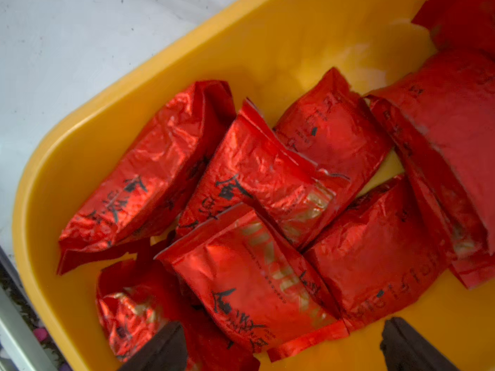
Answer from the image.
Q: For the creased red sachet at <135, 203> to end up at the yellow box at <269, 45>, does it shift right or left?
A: right
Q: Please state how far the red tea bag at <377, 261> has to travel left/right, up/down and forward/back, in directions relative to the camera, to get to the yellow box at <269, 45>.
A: left: 2.2 in / up: 3.6 in / back: 1.1 in
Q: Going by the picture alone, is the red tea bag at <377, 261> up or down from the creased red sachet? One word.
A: down
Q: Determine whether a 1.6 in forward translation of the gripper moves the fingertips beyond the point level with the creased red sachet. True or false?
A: true
